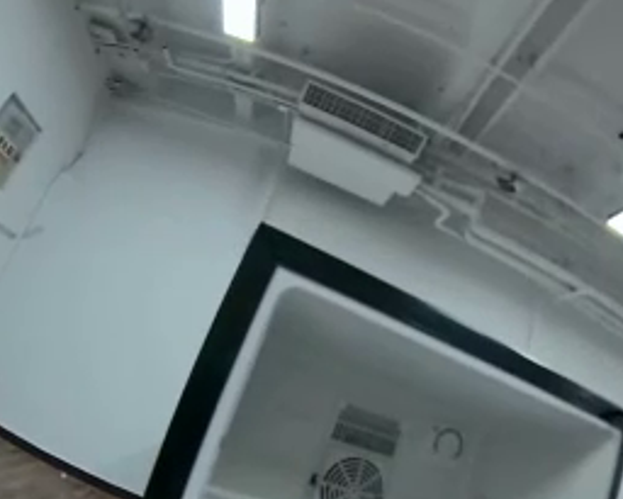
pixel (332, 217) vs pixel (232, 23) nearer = Pixel (232, 23)
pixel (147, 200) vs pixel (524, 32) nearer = Pixel (524, 32)
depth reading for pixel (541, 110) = 2.4 metres
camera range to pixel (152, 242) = 2.8 metres
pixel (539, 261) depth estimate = 2.6 metres
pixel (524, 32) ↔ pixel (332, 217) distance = 1.9 metres
